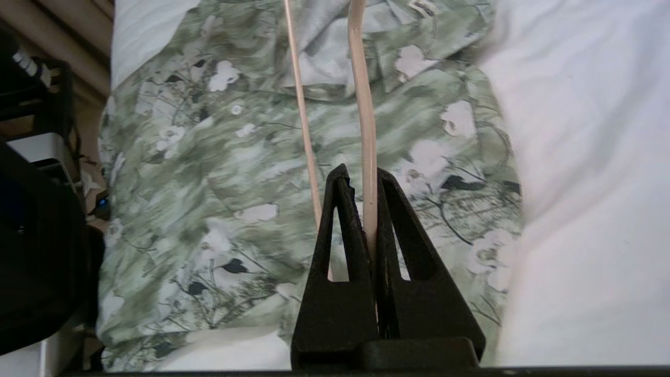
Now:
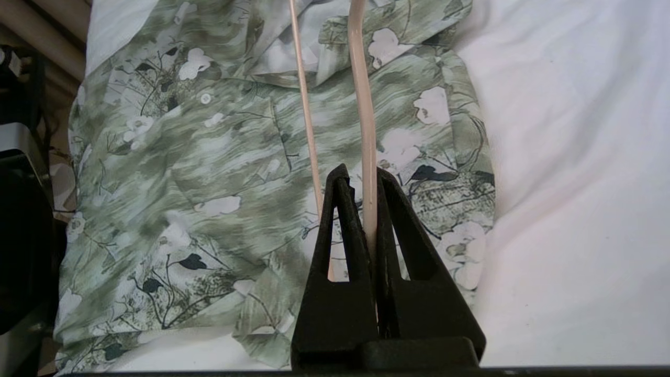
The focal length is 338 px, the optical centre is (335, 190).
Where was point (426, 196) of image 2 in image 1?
[457, 204]
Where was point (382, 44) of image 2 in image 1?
[408, 60]
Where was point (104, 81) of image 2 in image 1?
[135, 92]
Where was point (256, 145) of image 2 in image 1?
[288, 155]
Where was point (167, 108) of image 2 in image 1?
[199, 118]
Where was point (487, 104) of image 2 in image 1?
[510, 117]
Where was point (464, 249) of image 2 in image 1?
[495, 254]
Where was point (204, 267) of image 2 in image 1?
[245, 271]
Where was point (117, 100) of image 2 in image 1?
[148, 110]
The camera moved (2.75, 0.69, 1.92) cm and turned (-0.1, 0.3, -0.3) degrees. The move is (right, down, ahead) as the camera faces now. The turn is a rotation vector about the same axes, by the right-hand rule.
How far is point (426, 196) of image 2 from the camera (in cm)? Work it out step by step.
Same point in image 1: (457, 204)
Lens distortion: small
With the camera's turn undone = (457, 204) rotated by (0.1, -0.3, 0.3) degrees = (455, 204)
Parallax in x = 455 - 426 = 29 px
Pixels from centre = 455 - 335 = 120 px
Depth = (focal length * move right - pixels from centre * move ahead) / parallax = (338 * 2.75 - 120 * 1.92) / 29 = (929.5 - 230.4) / 29 = 699.1 / 29 = 24.1 cm
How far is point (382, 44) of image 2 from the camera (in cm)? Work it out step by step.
Same point in image 1: (408, 60)
Lens distortion: small
With the camera's turn undone = (408, 60) rotated by (0.1, -0.3, 0.3) degrees = (407, 60)
Parallax in x = 407 - 382 = 25 px
Pixels from centre = 407 - 335 = 72 px
Depth = (focal length * move right - pixels from centre * move ahead) / parallax = (338 * 2.75 - 72 * 1.92) / 25 = (929.5 - 138.24) / 25 = 791.26 / 25 = 31.7 cm
